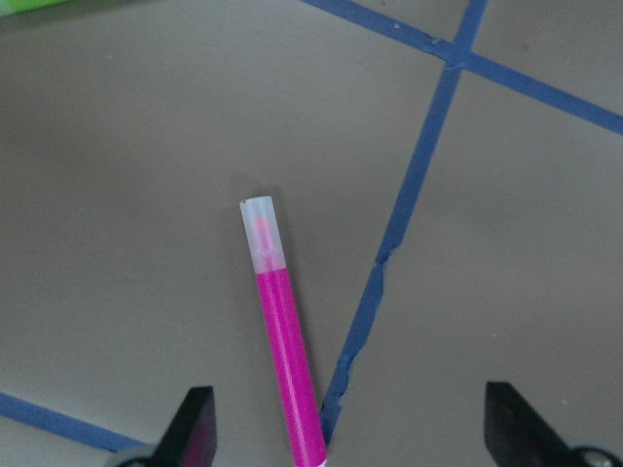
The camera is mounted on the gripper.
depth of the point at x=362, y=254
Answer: Around 228 mm.
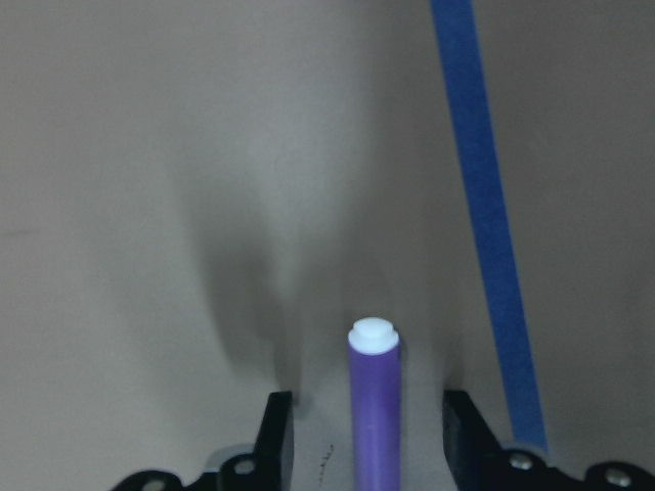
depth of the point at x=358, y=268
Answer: Around 143 mm.
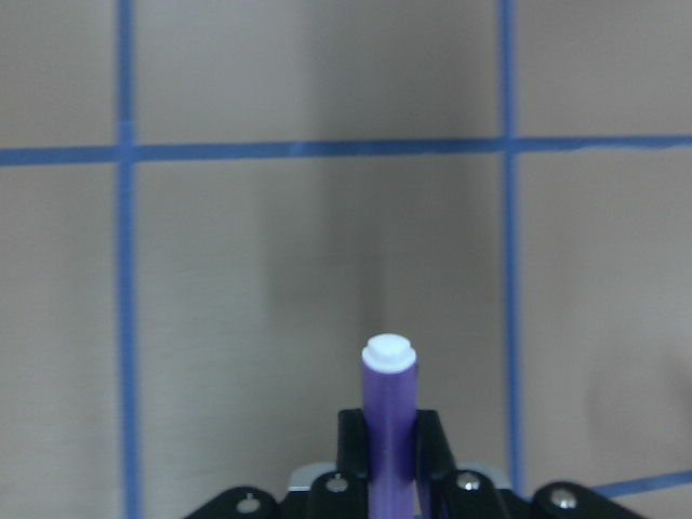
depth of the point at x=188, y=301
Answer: Around 308 mm.
